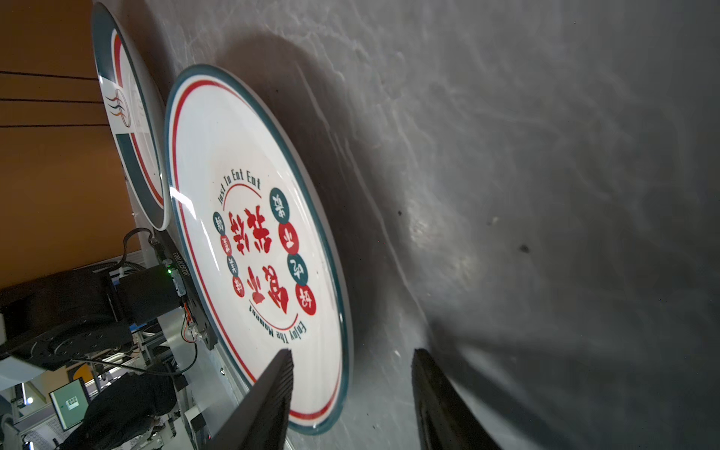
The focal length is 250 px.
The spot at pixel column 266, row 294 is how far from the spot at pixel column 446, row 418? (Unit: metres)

About 0.136m.

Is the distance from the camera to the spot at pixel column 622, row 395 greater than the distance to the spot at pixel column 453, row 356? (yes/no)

No.

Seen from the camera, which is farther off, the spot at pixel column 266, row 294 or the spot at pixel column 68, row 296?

The spot at pixel column 68, row 296.

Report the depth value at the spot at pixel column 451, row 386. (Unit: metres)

About 0.073m.

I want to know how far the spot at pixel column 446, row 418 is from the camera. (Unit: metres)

About 0.063m.

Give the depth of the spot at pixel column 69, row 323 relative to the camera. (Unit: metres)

About 0.251m.

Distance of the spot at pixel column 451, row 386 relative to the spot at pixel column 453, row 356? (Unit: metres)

About 0.020m.

